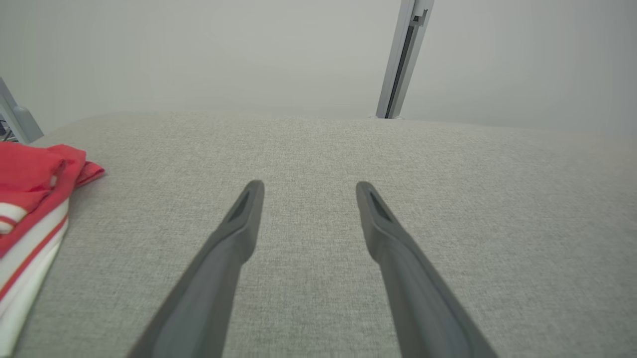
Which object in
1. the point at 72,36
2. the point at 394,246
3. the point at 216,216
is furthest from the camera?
the point at 72,36

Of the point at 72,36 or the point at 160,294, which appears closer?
the point at 160,294

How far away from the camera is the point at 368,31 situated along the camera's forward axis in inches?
21.73

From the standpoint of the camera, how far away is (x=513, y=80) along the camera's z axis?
2.057 feet

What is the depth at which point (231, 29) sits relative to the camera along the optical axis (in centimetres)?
53.3

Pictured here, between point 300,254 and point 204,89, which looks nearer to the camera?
point 300,254

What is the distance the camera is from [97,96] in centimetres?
60.8

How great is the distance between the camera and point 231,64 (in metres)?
0.579

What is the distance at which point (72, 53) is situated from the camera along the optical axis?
1.767 feet

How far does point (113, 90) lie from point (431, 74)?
810 mm

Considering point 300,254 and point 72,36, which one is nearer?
point 300,254

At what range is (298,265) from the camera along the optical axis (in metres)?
0.159

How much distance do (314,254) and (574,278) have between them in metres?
0.183

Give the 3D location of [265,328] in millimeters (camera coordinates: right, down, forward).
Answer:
(-28, 84, 130)

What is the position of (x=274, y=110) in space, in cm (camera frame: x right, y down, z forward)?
(-11.5, -16.8, 65.2)

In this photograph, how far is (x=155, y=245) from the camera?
0.165 m

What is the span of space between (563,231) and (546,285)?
0.069 meters

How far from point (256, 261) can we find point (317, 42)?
54.0 centimetres

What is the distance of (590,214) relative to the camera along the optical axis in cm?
21.4

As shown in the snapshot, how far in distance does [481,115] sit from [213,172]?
2.450ft

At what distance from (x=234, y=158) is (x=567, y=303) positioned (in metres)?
0.285

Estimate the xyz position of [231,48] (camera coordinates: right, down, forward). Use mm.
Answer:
(-199, -288, 557)

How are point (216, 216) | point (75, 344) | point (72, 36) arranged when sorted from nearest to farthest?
1. point (75, 344)
2. point (216, 216)
3. point (72, 36)
